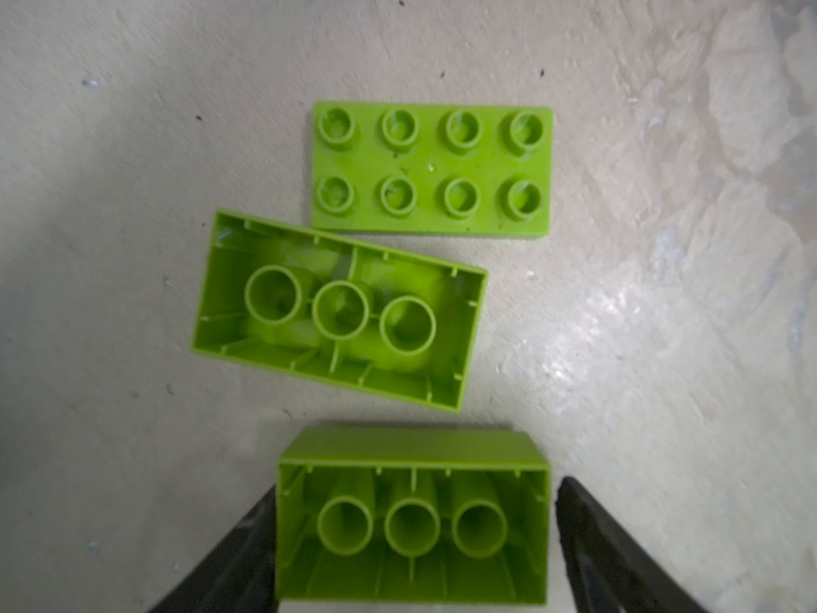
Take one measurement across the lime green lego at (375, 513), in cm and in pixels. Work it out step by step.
True size ~ 6.2 cm
Edges: (277, 512), (548, 517)
Size in the image = sqrt((548 - 277)**2 + (517 - 512)**2) = 271 px
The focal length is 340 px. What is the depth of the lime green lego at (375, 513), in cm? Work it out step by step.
Distance = focal length * true size / size in the image = 340 * 6.2 / 271 = 7.8 cm
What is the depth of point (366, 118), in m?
0.090
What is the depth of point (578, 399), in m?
0.102
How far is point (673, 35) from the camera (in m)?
0.099
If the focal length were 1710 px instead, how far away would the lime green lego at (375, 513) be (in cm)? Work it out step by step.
Distance = focal length * true size / size in the image = 1710 * 6.2 / 271 = 39.1 cm
